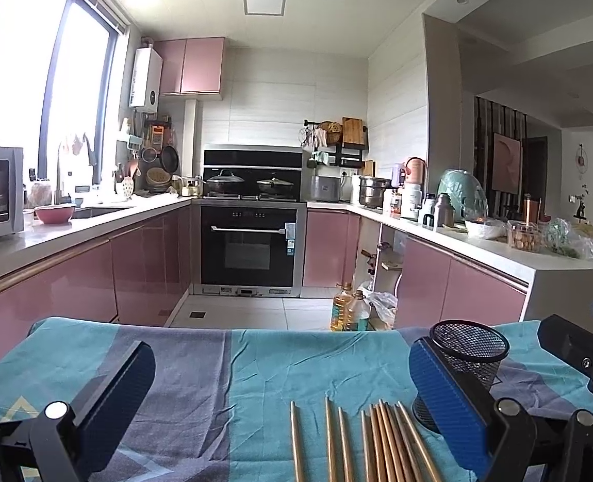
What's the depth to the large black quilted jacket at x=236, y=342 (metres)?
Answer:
I can't tell, because I don't see any large black quilted jacket.
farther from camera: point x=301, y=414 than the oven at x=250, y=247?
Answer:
no
